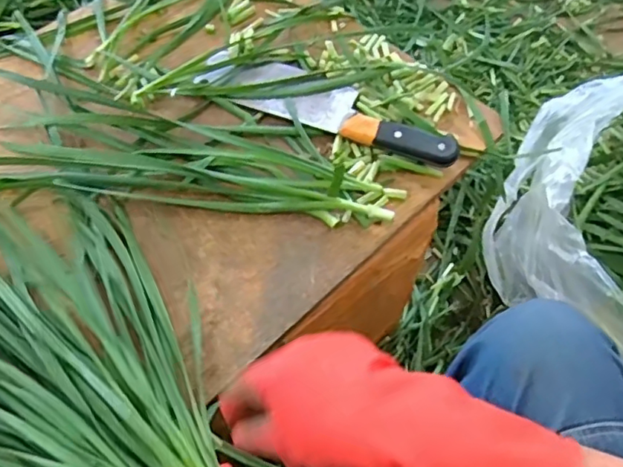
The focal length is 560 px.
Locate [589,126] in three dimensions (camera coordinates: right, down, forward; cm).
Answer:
(33.2, -12.7, 66.6)

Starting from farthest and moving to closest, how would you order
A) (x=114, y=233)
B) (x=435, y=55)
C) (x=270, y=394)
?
(x=435, y=55) → (x=114, y=233) → (x=270, y=394)

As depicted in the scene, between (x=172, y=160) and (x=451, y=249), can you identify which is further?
(x=451, y=249)

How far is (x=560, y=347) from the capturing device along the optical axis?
371 millimetres

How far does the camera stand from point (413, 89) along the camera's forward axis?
1.880 ft

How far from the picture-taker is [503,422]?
277mm

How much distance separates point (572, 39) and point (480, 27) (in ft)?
0.585

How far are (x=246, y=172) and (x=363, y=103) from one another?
0.454 ft

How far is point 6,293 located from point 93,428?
0.472 feet

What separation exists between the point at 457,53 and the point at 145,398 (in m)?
0.897

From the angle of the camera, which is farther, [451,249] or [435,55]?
[435,55]

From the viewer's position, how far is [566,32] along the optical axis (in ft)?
3.589

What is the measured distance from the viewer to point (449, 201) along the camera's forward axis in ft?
2.895

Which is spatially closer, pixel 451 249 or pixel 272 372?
pixel 272 372

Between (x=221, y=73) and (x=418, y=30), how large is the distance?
615 millimetres

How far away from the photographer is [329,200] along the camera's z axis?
492 mm

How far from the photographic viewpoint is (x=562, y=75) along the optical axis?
3.404ft

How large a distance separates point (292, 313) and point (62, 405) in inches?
7.03

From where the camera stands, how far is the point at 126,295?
1.454ft

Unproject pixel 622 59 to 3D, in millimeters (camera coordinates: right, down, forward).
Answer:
(592, -330, 1061)

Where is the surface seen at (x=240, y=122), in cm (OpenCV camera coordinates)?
(-7.0, -11.0, 55.1)

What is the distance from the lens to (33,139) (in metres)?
0.546

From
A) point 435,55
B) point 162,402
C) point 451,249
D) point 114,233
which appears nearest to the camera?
point 162,402
